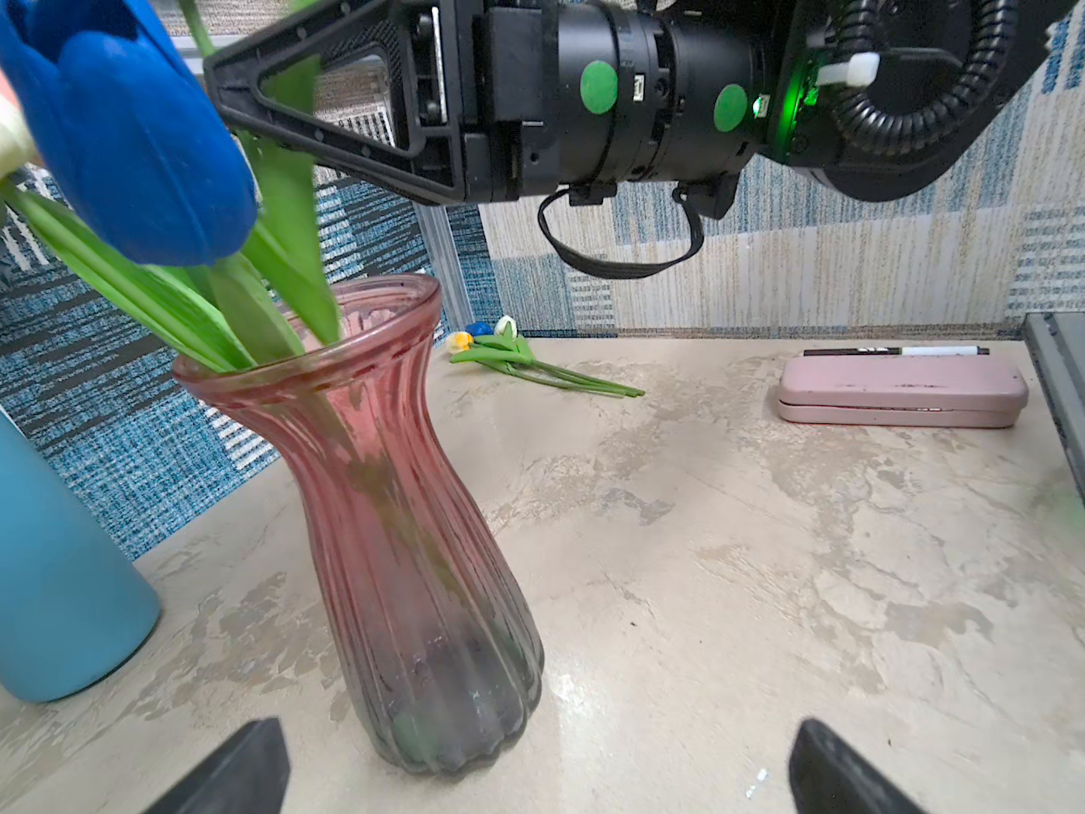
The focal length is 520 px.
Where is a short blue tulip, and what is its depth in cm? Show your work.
Pixel: (144, 160)
Opposite edges: (48, 166), (195, 78)
Span in pixels = √((195 − 48)² + (166 − 78)²) = 171 px
True span ≈ 3.0 cm
Depth = focal length × true span / span in pixels = 520 × 3.0 / 171 = 9.1 cm
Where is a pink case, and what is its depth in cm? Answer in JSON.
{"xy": [833, 390], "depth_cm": 43.7}
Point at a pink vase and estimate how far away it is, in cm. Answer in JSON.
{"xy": [429, 613], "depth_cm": 22.8}
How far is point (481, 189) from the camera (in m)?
0.179
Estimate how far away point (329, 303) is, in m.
0.192
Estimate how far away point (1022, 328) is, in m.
0.523
